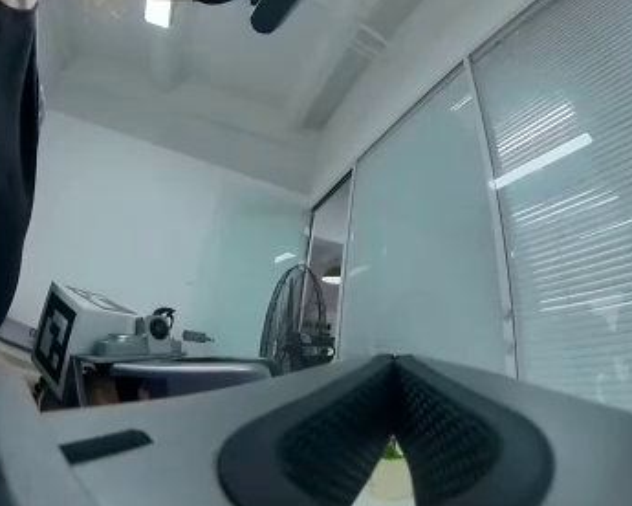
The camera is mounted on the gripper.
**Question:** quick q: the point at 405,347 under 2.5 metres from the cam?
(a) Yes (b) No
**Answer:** a

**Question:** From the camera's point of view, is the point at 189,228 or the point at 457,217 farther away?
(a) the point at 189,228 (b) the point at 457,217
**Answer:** a

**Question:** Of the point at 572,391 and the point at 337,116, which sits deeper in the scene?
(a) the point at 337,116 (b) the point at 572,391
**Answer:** a

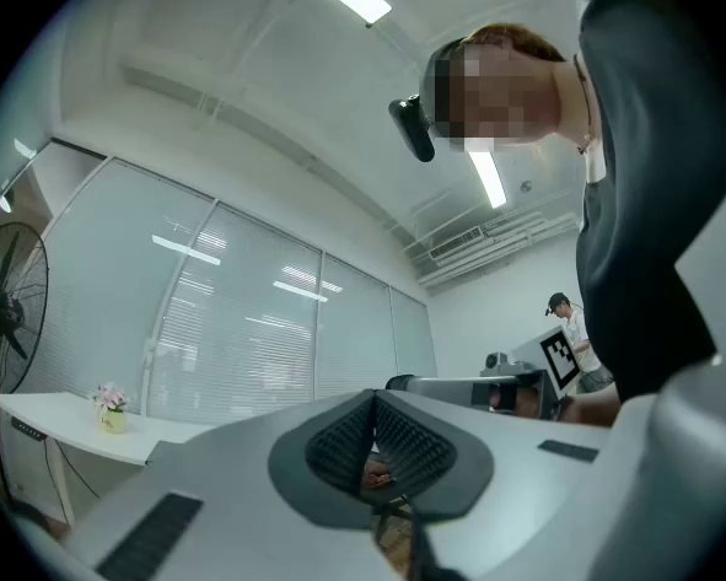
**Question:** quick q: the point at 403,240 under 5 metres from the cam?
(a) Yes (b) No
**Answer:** a

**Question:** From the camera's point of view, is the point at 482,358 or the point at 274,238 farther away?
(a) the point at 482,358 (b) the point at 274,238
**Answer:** a

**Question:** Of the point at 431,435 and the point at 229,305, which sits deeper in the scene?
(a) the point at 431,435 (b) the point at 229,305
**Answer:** b

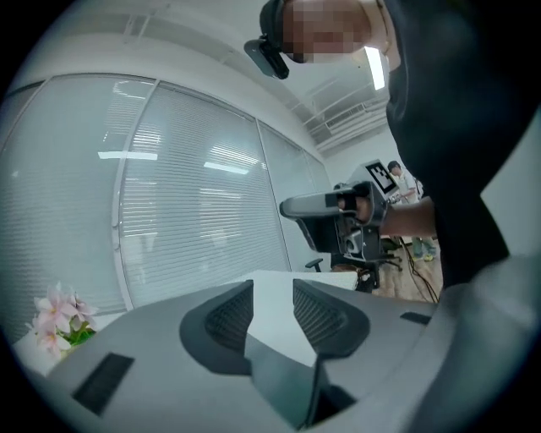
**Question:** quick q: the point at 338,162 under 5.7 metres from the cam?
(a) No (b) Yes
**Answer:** b

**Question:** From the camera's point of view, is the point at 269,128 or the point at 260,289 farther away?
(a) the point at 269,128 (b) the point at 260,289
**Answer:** a

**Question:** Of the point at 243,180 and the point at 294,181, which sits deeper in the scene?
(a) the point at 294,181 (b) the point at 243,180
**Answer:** a

